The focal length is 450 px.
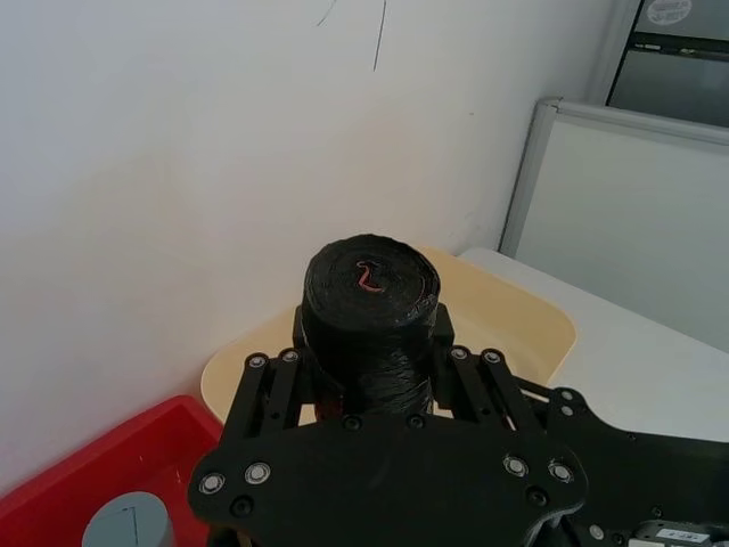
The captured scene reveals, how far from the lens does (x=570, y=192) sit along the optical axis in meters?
0.874

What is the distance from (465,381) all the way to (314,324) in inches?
2.06

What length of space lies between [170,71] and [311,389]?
0.259 meters

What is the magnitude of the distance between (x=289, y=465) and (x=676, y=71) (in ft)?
4.050

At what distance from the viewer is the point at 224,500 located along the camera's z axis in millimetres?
96

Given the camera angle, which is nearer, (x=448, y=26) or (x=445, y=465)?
(x=445, y=465)

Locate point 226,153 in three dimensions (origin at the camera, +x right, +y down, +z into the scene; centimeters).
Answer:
(-11.2, -10.0, 36.5)

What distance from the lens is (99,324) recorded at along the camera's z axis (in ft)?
1.102

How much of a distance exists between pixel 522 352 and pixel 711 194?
49.4 cm

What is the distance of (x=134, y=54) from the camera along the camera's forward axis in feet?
0.928

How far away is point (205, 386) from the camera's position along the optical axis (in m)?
0.414

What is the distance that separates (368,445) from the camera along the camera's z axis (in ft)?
0.360

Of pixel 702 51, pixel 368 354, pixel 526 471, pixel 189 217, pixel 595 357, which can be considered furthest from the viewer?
pixel 702 51

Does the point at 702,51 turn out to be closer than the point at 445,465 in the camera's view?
No

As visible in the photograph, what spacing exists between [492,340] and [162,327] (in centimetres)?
39.9

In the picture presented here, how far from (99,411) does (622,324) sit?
723 mm

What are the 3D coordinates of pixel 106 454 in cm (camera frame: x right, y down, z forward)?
(-20.9, 14.6, 36.2)

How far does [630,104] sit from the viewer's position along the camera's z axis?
104.8cm

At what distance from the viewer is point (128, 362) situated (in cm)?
36.8

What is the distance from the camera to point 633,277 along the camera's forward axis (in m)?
0.870

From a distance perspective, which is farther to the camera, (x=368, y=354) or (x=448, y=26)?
(x=448, y=26)

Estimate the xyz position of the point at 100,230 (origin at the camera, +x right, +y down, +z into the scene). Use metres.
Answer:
(-0.183, -0.031, 0.310)

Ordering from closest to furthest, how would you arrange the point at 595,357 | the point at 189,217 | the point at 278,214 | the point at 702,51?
the point at 189,217 < the point at 278,214 < the point at 595,357 < the point at 702,51
